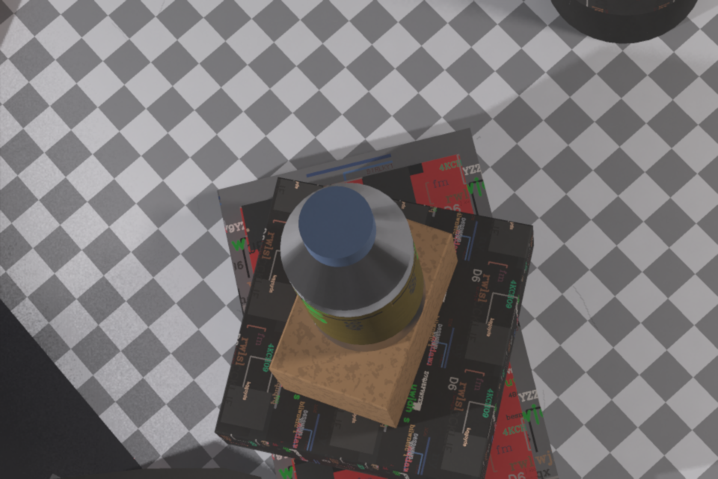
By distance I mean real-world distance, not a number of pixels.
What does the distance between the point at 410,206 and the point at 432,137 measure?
7.4 cm

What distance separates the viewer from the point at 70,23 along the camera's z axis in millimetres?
1014

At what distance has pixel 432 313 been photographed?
856mm

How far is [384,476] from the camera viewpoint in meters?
0.887

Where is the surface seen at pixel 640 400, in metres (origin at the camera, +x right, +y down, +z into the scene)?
(0.144, 0.082, 0.924)

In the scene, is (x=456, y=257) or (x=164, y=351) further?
(x=164, y=351)

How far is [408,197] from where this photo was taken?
3.058 feet

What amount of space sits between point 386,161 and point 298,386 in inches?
6.23

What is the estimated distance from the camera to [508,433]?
35.20 inches

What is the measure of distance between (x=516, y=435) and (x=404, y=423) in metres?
0.065

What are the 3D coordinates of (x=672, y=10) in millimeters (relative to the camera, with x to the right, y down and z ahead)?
(165, -120, 949)

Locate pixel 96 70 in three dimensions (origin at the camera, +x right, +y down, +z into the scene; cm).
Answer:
(-14.6, -9.4, 100.5)

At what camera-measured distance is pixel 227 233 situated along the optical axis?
3.121 feet

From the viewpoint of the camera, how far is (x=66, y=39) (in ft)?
3.320

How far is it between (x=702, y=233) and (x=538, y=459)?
0.150 meters

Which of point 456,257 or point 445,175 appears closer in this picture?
point 456,257

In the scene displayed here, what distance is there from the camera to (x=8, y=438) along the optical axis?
954mm

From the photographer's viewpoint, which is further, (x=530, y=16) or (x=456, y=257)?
(x=530, y=16)

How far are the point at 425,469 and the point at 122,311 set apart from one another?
20.5 cm

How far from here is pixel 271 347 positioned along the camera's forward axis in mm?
880

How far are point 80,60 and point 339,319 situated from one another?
316 mm
